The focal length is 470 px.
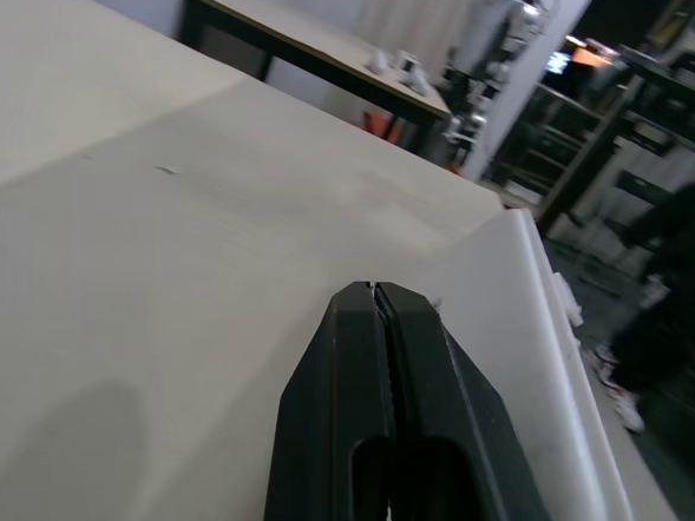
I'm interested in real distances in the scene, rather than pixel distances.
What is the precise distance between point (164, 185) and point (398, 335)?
204mm

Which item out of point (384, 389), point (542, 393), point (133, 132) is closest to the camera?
point (384, 389)

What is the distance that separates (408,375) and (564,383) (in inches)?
2.02

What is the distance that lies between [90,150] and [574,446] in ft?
0.818

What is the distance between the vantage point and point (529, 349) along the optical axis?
0.113 m

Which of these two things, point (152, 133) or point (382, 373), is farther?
point (152, 133)

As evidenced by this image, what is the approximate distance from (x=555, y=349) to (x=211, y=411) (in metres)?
0.097

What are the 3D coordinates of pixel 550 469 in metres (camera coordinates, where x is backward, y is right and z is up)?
(-0.083, 0.036, -0.038)

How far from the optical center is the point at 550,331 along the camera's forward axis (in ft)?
0.377

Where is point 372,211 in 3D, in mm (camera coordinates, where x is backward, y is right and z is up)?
(-337, 18, 35)

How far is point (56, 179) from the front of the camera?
0.204m

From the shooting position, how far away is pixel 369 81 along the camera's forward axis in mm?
1082

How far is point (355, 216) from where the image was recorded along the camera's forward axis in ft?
1.033

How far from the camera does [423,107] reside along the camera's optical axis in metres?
1.100

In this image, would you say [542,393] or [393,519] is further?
[542,393]

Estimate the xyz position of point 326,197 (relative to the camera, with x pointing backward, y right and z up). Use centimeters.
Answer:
(-32.0, -1.5, 4.3)

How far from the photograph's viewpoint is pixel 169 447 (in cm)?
12.1

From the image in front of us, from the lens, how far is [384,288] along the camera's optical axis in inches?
3.58

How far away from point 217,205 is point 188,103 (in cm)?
15.3

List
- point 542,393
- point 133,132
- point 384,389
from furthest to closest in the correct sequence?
point 133,132, point 542,393, point 384,389

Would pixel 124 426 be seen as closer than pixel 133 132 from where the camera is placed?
Yes

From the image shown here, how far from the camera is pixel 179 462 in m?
0.119
